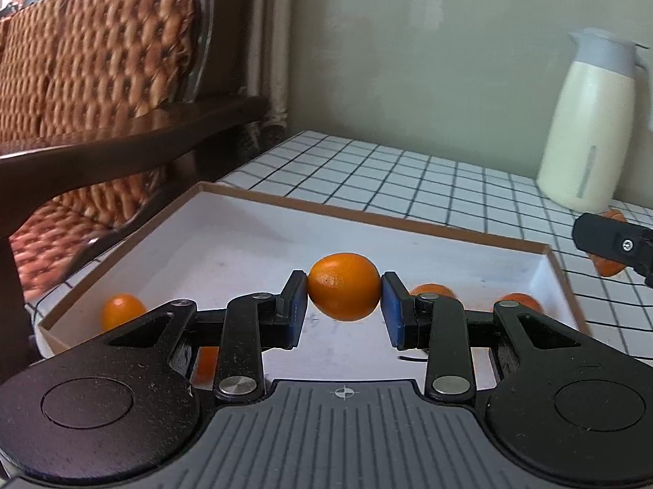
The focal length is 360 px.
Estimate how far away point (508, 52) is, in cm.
53.8
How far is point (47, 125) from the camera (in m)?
0.63
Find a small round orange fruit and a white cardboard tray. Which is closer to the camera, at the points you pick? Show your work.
Small round orange fruit: at (343, 283), depth ≈ 13.5 cm
White cardboard tray: at (219, 244), depth ≈ 31.6 cm
Compare the depths: 13.5 < 31.6
Closer: small round orange fruit
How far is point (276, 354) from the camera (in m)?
0.22
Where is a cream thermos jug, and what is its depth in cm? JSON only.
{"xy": [587, 145], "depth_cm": 42.4}
